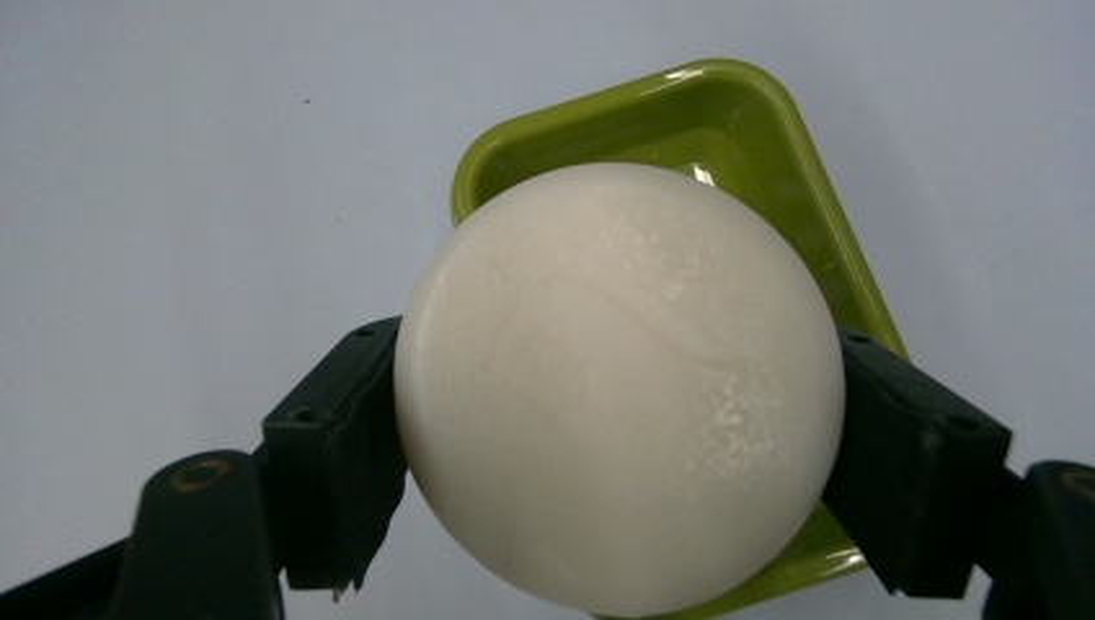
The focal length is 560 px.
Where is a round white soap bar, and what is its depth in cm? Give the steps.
Position in the image: (621, 375)
Edge pixels: (407, 317), (833, 460)
Span in pixels = √((833 - 407)² + (460 - 317)²) = 449 px
Physical span ≈ 6.1 cm
Distance from the camera = focal length × physical span / span in pixels = 560 × 6.1 / 449 = 7.6 cm
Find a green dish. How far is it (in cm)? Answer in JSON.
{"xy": [706, 122], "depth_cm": 15.9}
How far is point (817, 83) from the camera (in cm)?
18.1
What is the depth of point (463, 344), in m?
0.074
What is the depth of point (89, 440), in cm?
17.5
